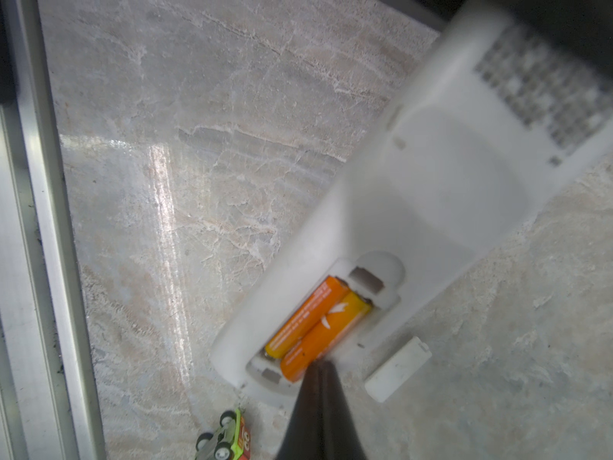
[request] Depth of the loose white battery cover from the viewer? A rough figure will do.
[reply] About 0.22 meters from the camera.
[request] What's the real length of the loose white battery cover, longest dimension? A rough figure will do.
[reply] Somewhere around 0.06 meters.
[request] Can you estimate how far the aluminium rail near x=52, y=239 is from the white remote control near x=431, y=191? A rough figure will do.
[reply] 0.23 meters or so.
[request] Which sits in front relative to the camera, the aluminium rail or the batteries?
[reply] The nearer one is the batteries.
